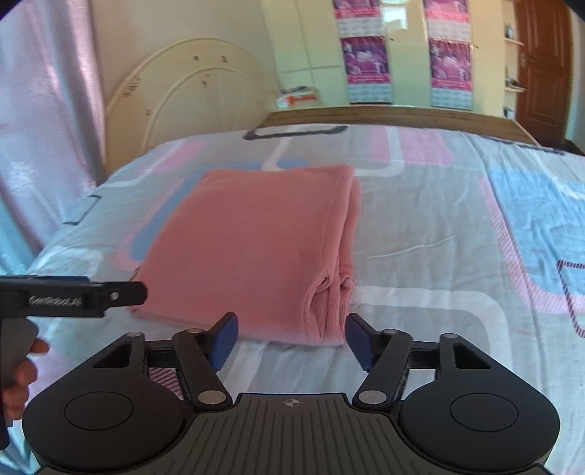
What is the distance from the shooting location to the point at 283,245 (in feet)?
0.947

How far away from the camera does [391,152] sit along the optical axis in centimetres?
45.3

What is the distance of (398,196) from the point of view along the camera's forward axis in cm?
36.1

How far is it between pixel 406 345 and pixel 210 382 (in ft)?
0.202

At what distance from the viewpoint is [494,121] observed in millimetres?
1371

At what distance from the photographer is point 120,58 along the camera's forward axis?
733 mm

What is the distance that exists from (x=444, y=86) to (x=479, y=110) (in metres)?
0.419

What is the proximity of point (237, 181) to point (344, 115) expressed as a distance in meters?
1.654

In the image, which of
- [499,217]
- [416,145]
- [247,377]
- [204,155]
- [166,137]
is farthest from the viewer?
[166,137]

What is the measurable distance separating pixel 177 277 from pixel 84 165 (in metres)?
0.632

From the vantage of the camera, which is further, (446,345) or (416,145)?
(416,145)

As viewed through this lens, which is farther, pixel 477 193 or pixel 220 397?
pixel 477 193

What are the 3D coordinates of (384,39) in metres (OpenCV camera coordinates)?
(0.774, -1.799, 1.678)

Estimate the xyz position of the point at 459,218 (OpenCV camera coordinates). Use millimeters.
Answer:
(216, -44, 304)

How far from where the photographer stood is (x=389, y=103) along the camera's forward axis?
6.909 feet

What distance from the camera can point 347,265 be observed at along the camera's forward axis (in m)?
0.264

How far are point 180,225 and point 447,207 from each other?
1.174 ft

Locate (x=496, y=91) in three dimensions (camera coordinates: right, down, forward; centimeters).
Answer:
(185.2, -146.2, 161.7)

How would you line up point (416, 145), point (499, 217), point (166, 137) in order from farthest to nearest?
1. point (166, 137)
2. point (416, 145)
3. point (499, 217)

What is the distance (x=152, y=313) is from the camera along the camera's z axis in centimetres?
26.4

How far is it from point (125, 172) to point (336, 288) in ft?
2.235

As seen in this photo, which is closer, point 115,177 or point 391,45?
point 115,177

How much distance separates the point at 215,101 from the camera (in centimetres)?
134.8
